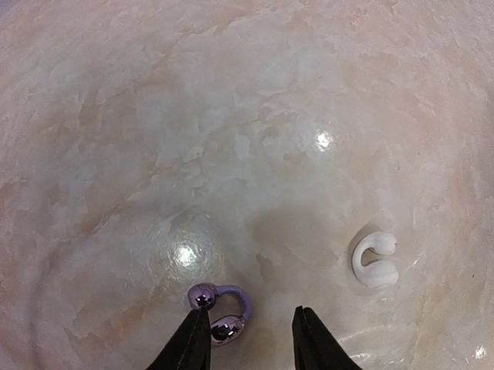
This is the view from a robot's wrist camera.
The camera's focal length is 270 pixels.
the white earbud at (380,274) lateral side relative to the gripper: Right.
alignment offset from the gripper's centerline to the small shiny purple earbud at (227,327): Left by 10 millimeters / down by 11 millimeters.
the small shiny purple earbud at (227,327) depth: 103 millimeters.
